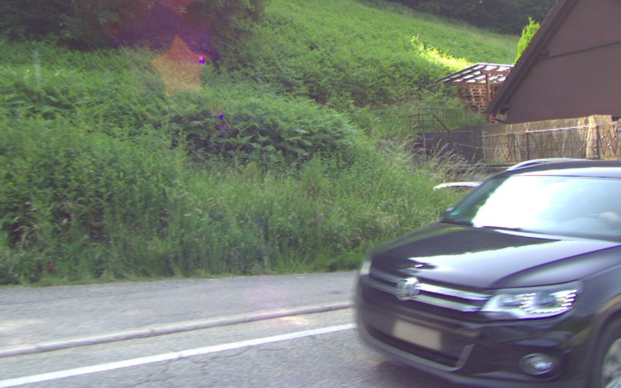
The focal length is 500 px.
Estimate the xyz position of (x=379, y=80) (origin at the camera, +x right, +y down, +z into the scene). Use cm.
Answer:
(287, -468, 2201)

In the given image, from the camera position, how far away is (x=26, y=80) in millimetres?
9551

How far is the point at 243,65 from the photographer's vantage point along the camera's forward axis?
1711cm

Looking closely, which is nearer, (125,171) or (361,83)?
(125,171)

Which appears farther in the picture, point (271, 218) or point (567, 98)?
point (567, 98)

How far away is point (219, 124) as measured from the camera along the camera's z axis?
1064 centimetres

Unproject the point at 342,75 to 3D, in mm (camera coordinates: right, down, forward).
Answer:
(1218, -4574, 20408)

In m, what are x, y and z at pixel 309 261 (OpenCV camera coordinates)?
(-0.03, 1.05, 8.39)

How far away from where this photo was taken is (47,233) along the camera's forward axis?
671 centimetres

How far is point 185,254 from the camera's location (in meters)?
7.66

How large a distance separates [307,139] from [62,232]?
17.6 feet

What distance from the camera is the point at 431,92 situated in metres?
22.1

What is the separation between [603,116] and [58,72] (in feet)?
47.2

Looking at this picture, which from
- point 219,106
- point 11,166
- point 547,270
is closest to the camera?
point 547,270

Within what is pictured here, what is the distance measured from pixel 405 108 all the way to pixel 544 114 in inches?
189

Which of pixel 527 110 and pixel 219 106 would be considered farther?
pixel 527 110

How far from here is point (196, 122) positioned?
34.2ft

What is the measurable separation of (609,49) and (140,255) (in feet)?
55.8

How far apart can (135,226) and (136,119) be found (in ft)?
10.4

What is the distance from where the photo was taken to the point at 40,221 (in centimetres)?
670

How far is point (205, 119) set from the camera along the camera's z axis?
34.4 ft

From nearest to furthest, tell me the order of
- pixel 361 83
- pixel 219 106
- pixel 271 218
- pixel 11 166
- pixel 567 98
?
pixel 11 166 → pixel 271 218 → pixel 219 106 → pixel 567 98 → pixel 361 83

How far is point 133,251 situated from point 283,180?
10.3ft
